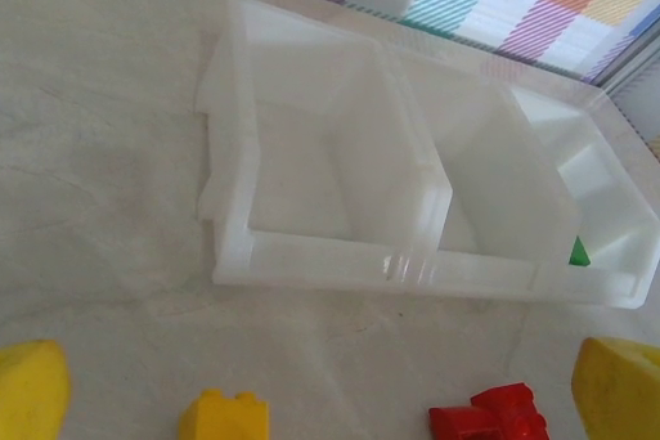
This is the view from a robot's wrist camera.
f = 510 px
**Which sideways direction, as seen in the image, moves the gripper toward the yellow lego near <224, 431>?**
left

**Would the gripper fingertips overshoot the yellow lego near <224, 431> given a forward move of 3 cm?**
No.

